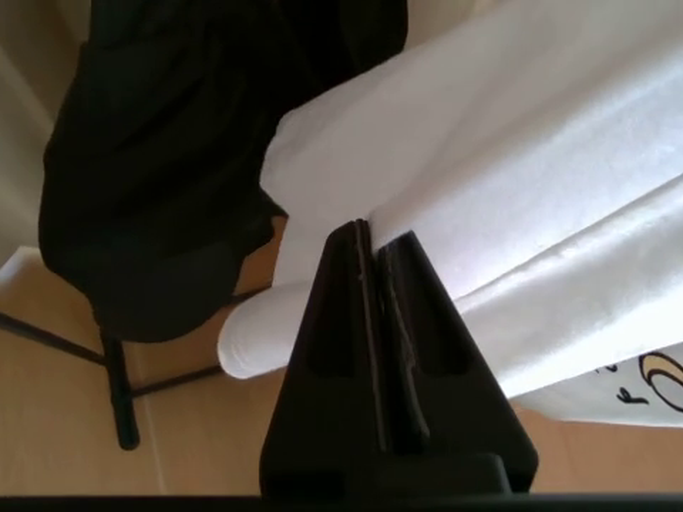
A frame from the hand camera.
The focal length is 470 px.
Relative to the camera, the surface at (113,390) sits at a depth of 1132 millimetres.
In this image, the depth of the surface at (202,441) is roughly 1122 millimetres.
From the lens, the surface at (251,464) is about 1110 millimetres away.
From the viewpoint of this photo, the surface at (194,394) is 1160 millimetres away.
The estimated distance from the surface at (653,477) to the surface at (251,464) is 1015 millimetres.
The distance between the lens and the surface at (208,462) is 1106 millimetres.
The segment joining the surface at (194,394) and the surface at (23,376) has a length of 432 millimetres.
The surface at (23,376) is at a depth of 1144 millimetres.
